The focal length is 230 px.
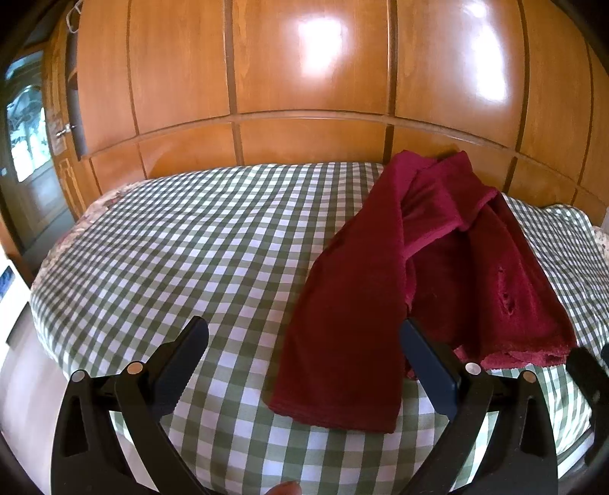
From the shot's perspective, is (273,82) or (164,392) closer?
(164,392)

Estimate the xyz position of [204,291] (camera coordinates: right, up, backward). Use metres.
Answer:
(-0.112, -0.042, -0.247)

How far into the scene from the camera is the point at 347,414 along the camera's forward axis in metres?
0.132

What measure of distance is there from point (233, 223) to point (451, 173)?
415mm

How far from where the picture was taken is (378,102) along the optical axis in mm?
398

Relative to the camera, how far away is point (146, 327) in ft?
0.661

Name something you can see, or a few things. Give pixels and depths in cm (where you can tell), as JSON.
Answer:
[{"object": "bed", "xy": [160, 266], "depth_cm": 28.1}, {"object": "red garment", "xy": [381, 305]}, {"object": "wooden wall panels", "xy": [305, 95], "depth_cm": 40.7}]

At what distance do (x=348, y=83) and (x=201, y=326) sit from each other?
49.4 centimetres

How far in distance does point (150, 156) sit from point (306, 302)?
0.607 metres

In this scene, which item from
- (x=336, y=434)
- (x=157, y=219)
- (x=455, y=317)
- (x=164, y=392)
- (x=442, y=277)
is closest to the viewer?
(x=164, y=392)

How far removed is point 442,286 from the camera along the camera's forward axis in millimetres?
201

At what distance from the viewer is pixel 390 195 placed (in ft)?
0.806

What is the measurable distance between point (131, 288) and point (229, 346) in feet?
0.563

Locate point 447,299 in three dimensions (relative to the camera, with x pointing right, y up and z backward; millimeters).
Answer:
(135, -43, -189)

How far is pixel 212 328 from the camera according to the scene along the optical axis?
20.7 centimetres

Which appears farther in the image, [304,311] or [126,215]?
[126,215]

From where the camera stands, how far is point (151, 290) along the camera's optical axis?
9.65 inches

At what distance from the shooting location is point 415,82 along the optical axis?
35.3cm
